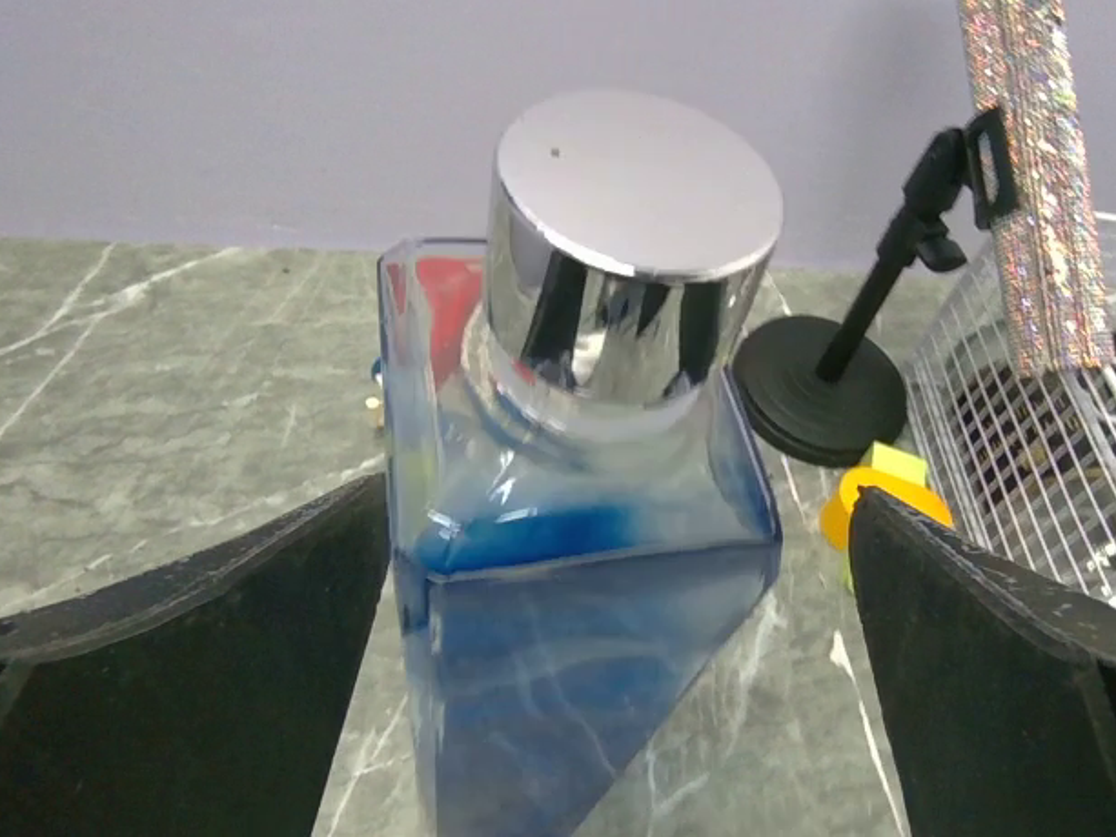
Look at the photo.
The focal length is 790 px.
Prompt: If this image were displayed mirrored, would the part of the rack located at <1053, 481> show up on the right or left half?
Response: left

Prompt: Tapping the rack located at <1053, 481> on its left edge sends it which way, toward the centre or away from the centre of the image?
Response: away from the centre

Prompt: If this picture were rotated 90 degrees clockwise, which of the silver cap located at <634, 228> or the blue bottle located at <587, 528> would be further left?
Response: the blue bottle

